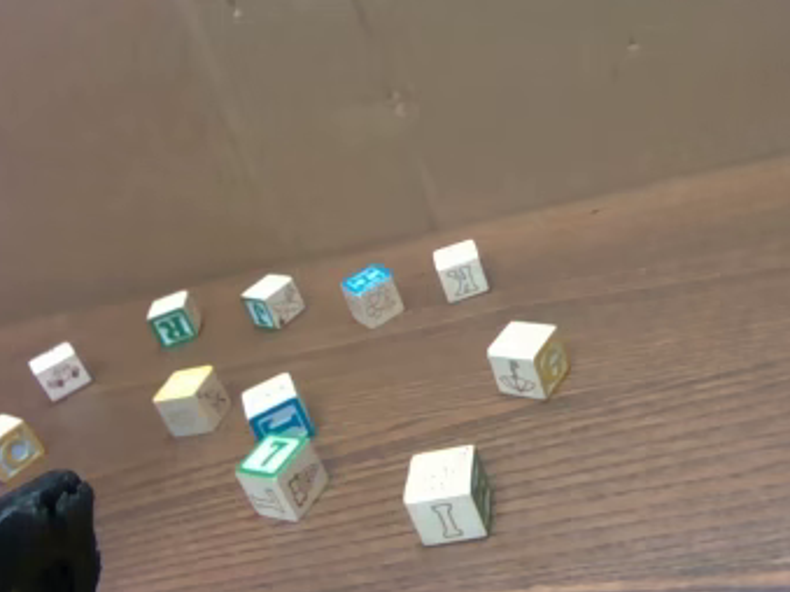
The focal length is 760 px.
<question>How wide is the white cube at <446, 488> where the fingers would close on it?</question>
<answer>The white cube at <446, 488> has a width of 3.6 cm.</answer>
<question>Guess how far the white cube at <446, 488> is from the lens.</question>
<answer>The distance between the lens and the white cube at <446, 488> is 32.8 cm.</answer>
